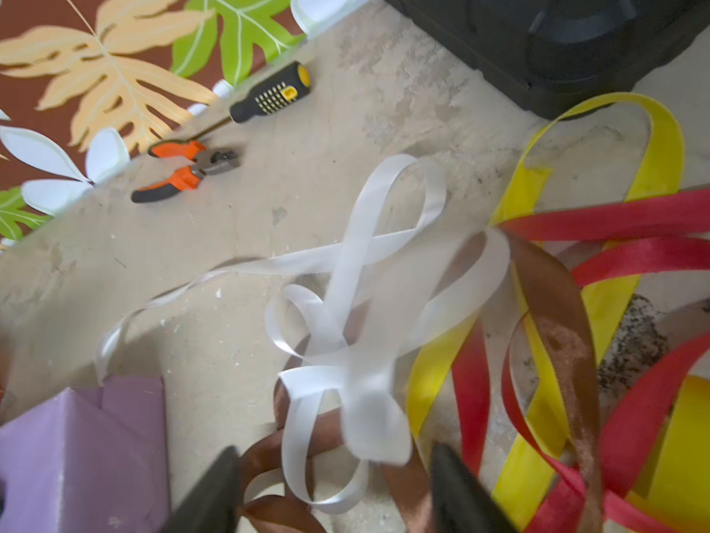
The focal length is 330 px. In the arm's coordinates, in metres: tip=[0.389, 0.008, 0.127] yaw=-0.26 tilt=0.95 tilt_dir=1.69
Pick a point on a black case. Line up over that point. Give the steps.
Black case: pixel (562, 40)
Spot straight below the gripper: (414, 447)
Gap right in the image ≈ 0.096 m
Gap up in the image ≈ 0.171 m
Image right, in the arm's axes = (cos(yaw), sin(yaw)) = (cos(-0.26), sin(-0.26)) = (0.966, -0.257)
Image up, in the arm's axes = (-sin(yaw), cos(yaw)) = (0.257, 0.966)
Move = gap right · image right + gap up · image up = 0.096 · (0.966, -0.257) + 0.171 · (0.257, 0.966) = (0.137, 0.141) m
New position = tip + move = (0.389, 0.008) + (0.137, 0.141) = (0.526, 0.149) m
Length of the move = √(0.137² + 0.141²) = 0.197 m
Already lined up (within 0.02 m)? 0.197 ≥ 0.02, so no
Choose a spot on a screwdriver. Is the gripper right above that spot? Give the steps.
Screwdriver: pixel (284, 87)
Spot straight below the gripper: (414, 447)
Gap right in the image ≈ -0.096 m
Gap up in the image ≈ 0.276 m
Image right, in the arm's axes = (cos(yaw), sin(yaw)) = (cos(-0.26), sin(-0.26)) = (0.966, -0.257)
Image up, in the arm's axes = (-sin(yaw), cos(yaw)) = (0.257, 0.966)
Move = gap right · image right + gap up · image up = -0.096 · (0.966, -0.257) + 0.276 · (0.257, 0.966) = (-0.022, 0.291) m
New position = tip + move = (0.389, 0.008) + (-0.022, 0.291) = (0.367, 0.299) m
Length of the move = √((-0.022)² + 0.291²) = 0.292 m
Lined up (within 0.02 m)? 0.292 ≥ 0.02, so no
